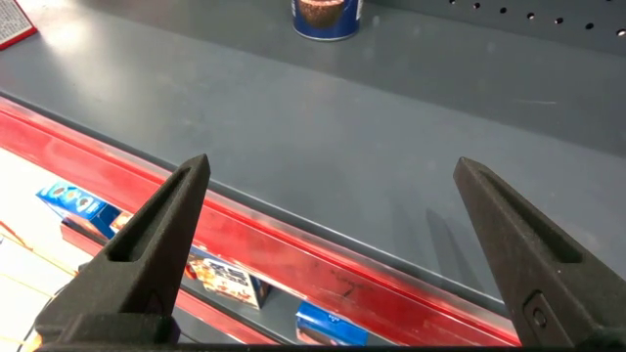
[request] Looking at this photo, is the surface at x=151, y=257 or the surface at x=468, y=82 farther from where the picture was taken?
(A) the surface at x=151, y=257
(B) the surface at x=468, y=82
[reply] B
[request] what depth is the surface at x=510, y=261 at
(A) 9.0cm
(B) 39.5cm
(C) 18.8cm
[reply] A
[request] Is the surface at x=364, y=55 less than 60cm from the camera?
(A) No
(B) Yes
[reply] B
[request] is the surface at x=514, y=276 more distant from the lens than the surface at x=431, y=242
(A) No
(B) Yes
[reply] A
